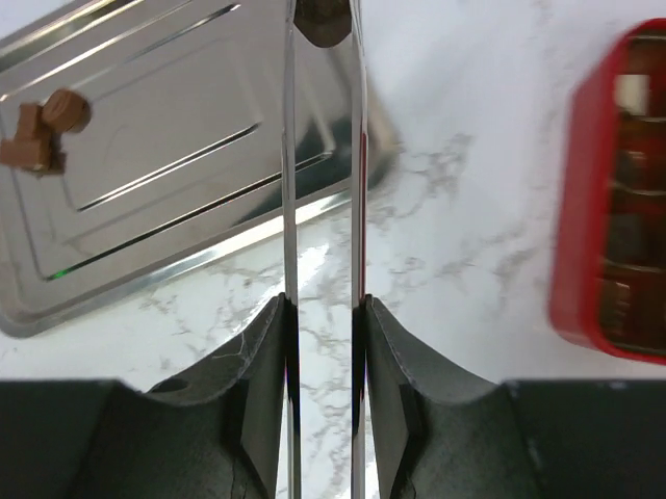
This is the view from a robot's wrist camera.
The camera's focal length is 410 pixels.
How far into the scene is the steel tray at column 188, row 104, counting from the camera?
approximately 32.7cm
How far into the scene is pixel column 84, row 134, counting from the camera?
approximately 34.1cm
How far into the scene is pixel column 552, row 51, counting from the camera?
approximately 28.2cm
How far into the scene is pixel column 204, row 251, counting from the camera?
approximately 30.6cm
How far into the scene is pixel column 70, row 76, counting from the camera?
approximately 35.0cm
